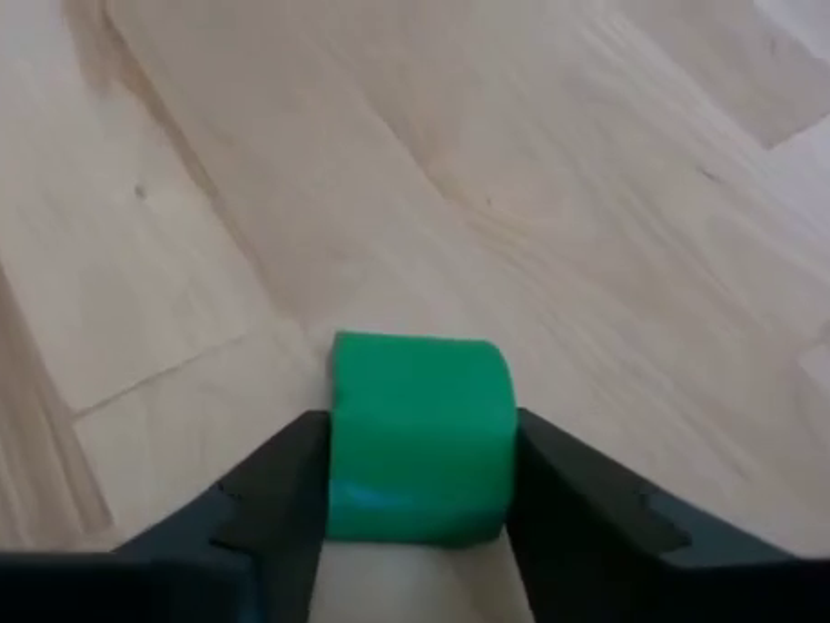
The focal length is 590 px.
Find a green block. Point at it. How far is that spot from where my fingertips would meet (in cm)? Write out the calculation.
Where the fingertips would meet: pixel (413, 431), depth ≈ 10.9 cm
Green block: pixel (424, 396), depth ≈ 9.9 cm
Ahead = object depth - fingertip depth = 9.9 - 10.9 = -1.0 cm
Right of the fingertips ≈ 0.1 cm
Down from the fingertips ≈ -0.7 cm
Total distance = √(ahead² + right² + down²) = √((-1.0)² + 0.1² + (-0.7)²) = 1.2 cm
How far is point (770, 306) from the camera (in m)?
0.135
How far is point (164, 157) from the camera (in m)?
0.132
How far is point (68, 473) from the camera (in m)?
0.101
